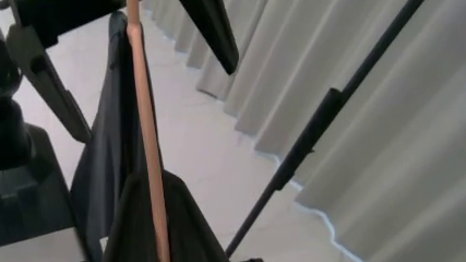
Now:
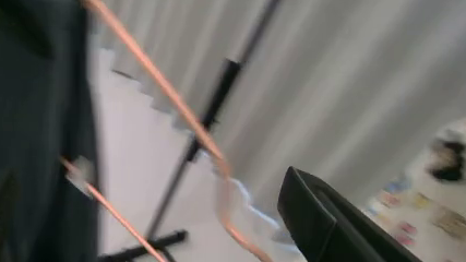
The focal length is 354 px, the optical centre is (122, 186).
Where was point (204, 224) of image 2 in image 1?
[281, 255]
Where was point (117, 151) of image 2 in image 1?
[195, 169]
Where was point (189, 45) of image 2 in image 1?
[281, 67]
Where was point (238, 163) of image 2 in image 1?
[326, 195]
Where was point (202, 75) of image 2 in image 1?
[293, 99]
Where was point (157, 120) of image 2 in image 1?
[240, 142]
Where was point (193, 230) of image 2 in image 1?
[269, 261]
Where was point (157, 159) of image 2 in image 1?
[236, 182]
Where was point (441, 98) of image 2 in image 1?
out of view
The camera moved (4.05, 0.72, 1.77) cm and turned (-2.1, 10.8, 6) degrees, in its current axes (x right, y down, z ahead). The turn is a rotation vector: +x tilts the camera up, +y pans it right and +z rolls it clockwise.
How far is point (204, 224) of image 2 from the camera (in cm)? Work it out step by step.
In image 1: (281, 255)
Lens distortion: small
Without the rotation = (281, 255) rotated by (2.1, -10.8, -6) degrees = (211, 225)
Shift in x = 211 - 204 = 7 px, too small to triangulate
Depth by eye: about 145.2 cm
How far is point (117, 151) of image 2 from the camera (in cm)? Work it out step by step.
In image 1: (195, 169)
Lens distortion: small
Without the rotation = (195, 169) rotated by (2.1, -10.8, -6) degrees = (125, 152)
Shift in x = 125 - 117 = 8 px, too small to triangulate
Depth by eye: about 164.2 cm
